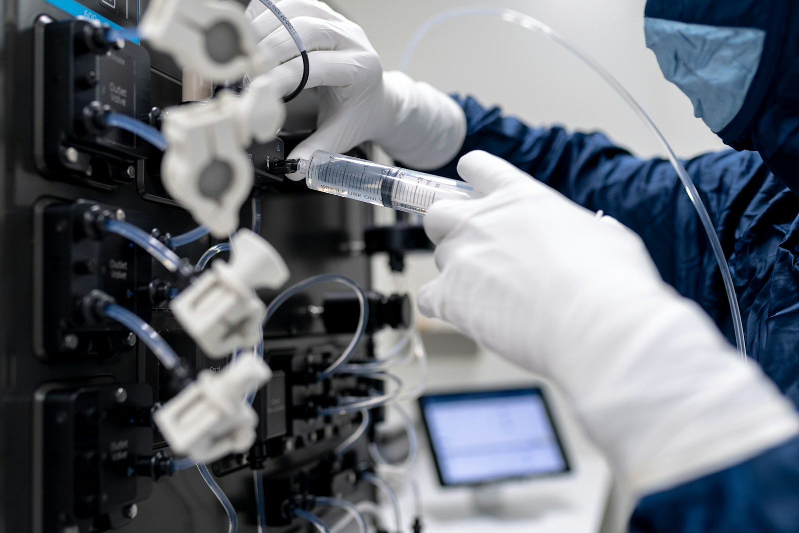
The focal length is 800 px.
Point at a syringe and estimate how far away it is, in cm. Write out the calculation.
Position in the image: (379, 182)
Edges: (296, 168), (482, 195)
Span in pixels = √((482 − 296)² + (195 − 168)²) = 188 px
True span ≈ 12.0 cm
Depth = focal length × true span ÷ span in pixels = 800 × 12.0 ÷ 188 = 51.1 cm
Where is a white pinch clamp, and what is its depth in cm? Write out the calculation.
Position in the image: (217, 152)
Edges: (192, 214), (259, 78)
Span in pixels = √((259 − 192)² + (214 − 78)²) = 152 px
True span ≈ 6.0 cm
Depth = focal length × true span ÷ span in pixels = 800 × 6.0 ÷ 152 = 31.6 cm
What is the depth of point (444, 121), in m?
0.705
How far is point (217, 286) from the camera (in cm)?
32.2
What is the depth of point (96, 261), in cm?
38.3
